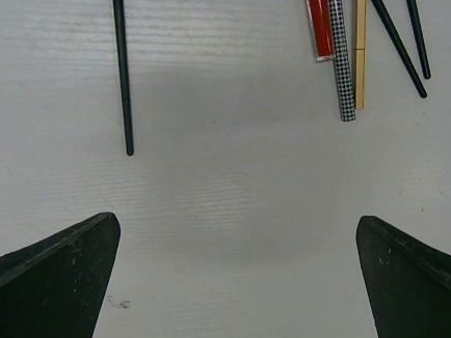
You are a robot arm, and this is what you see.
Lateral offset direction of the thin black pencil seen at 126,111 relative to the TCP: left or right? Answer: Hmm, left.
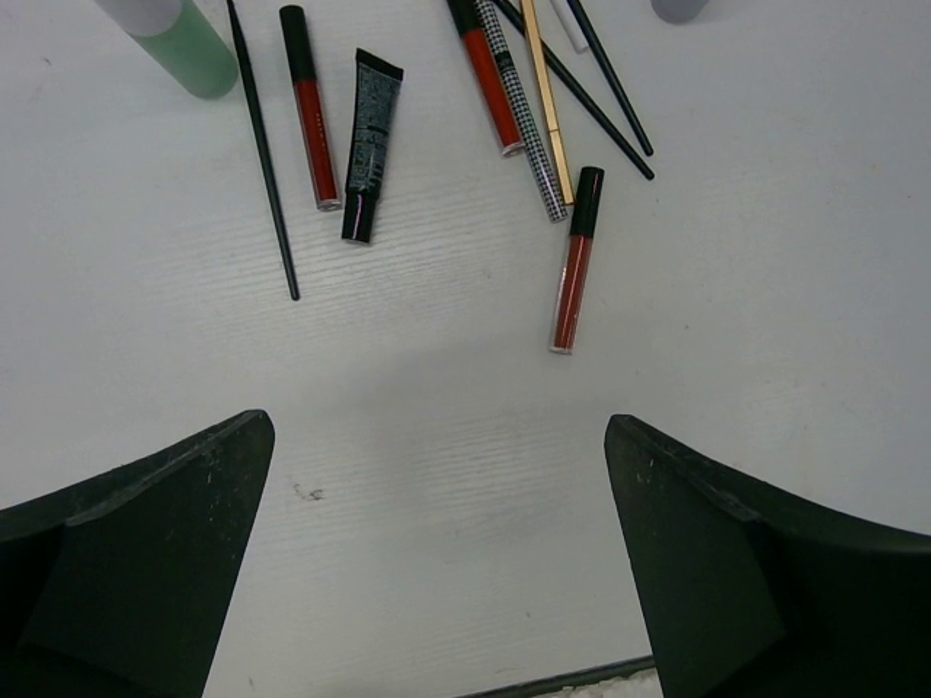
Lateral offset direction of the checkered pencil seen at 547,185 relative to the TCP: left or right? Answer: Hmm, right.
